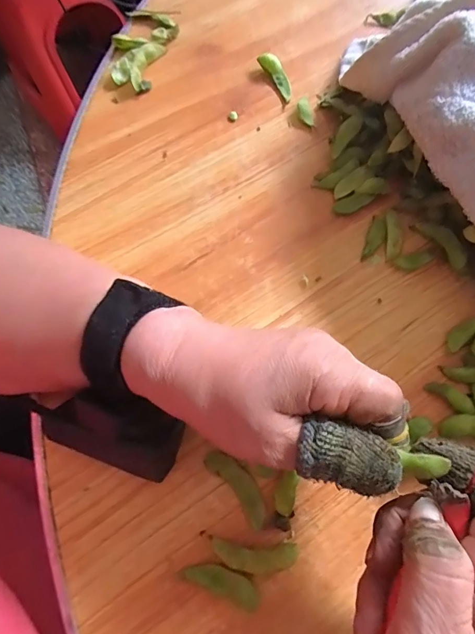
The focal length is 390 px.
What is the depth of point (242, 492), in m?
0.22
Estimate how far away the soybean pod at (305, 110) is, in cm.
32.1
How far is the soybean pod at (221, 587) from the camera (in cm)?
21.6
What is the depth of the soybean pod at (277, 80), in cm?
32.9
